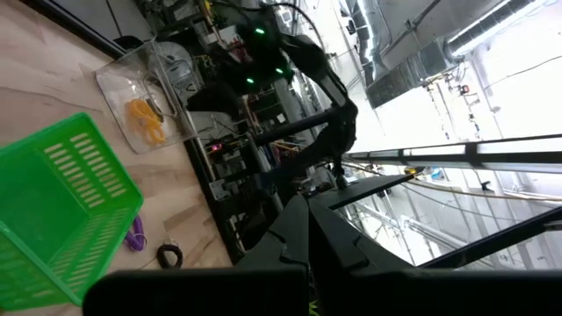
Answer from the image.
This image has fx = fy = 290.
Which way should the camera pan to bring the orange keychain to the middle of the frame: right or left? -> Left.
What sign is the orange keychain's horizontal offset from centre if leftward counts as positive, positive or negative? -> Positive.
